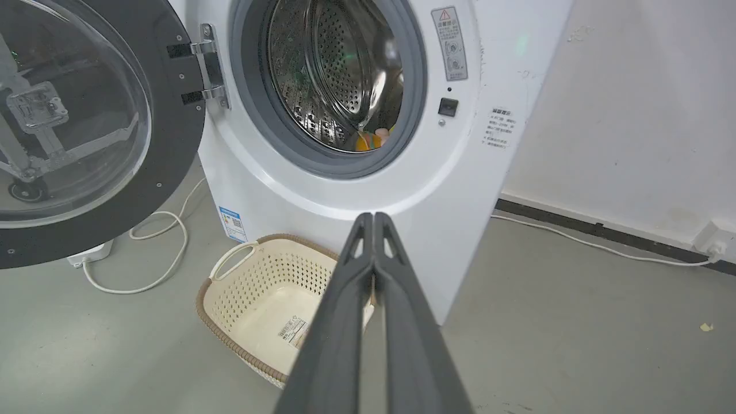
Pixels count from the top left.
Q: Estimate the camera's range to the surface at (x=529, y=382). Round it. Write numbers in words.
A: Fifty-five centimetres.
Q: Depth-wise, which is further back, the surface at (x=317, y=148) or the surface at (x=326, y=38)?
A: The surface at (x=326, y=38).
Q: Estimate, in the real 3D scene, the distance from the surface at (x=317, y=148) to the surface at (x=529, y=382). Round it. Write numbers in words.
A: Sixty-five centimetres.
